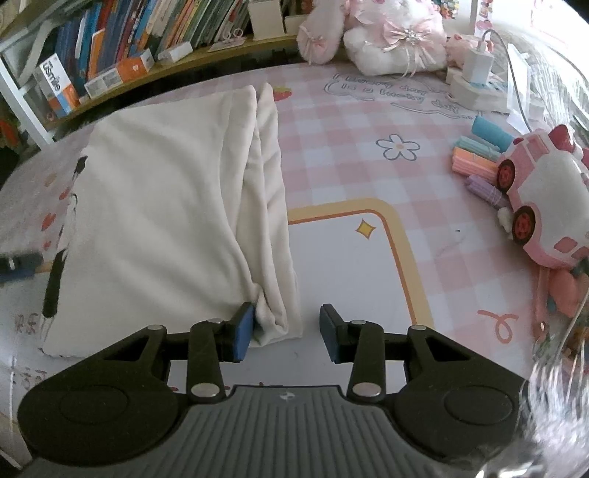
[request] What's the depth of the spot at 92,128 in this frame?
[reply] 0.400 m
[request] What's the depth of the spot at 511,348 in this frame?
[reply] 0.133 m
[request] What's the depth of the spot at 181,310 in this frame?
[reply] 0.151 m
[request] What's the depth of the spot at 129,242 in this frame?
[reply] 0.169 m
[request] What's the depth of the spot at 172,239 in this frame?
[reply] 0.168 m
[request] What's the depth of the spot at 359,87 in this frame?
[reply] 0.312 m
